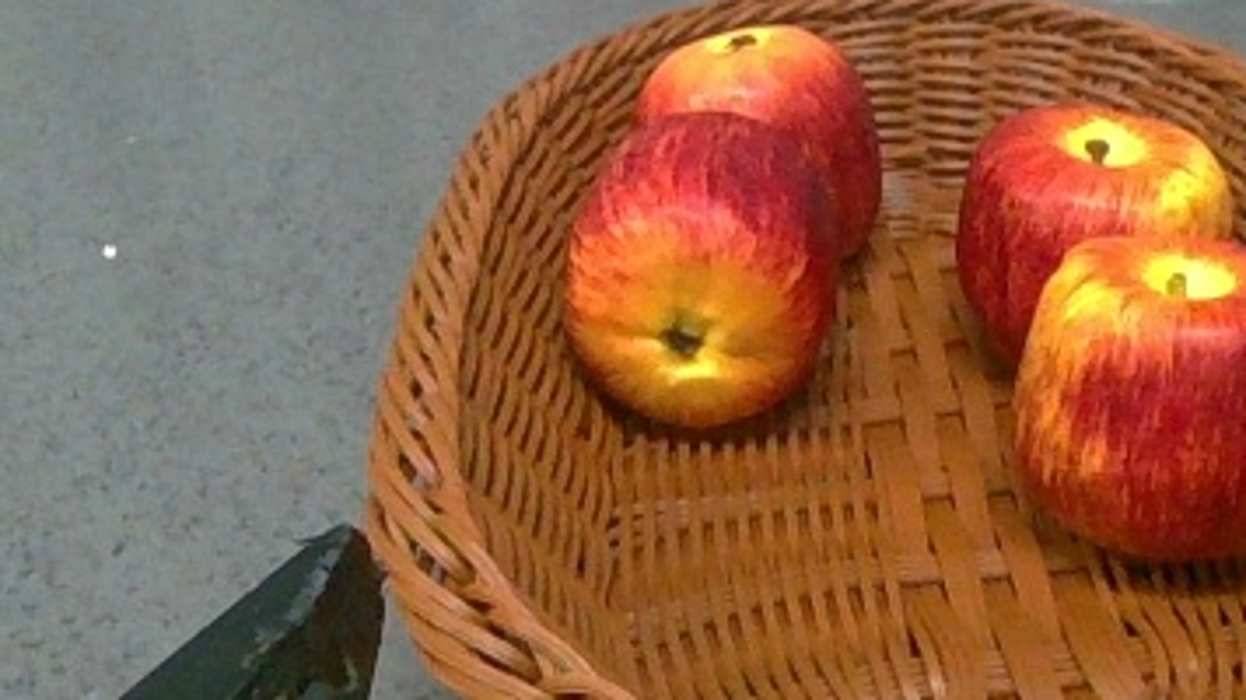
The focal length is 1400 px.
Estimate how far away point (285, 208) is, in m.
0.46
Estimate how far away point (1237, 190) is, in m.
0.40
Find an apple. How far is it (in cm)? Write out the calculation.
Location: (1184, 358)
Edges: (1166, 561), (1188, 244)
Span in pixels = sqrt((1188 - 1166)^2 + (561 - 244)^2) = 318 px
Real span: about 6.7 cm
Distance = focal length * real span / span in pixels = 1400 * 6.7 / 318 = 29.5 cm
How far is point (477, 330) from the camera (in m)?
0.30
